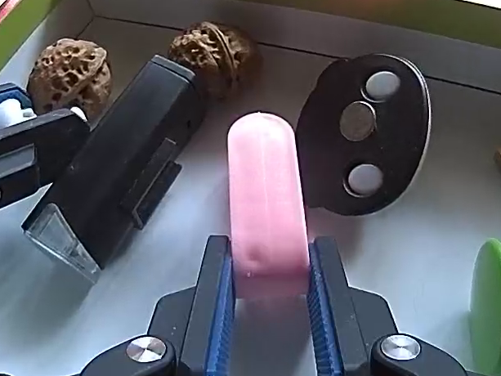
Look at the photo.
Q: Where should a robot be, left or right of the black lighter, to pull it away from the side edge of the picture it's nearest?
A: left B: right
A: B
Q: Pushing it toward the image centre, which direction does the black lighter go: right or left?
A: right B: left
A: A
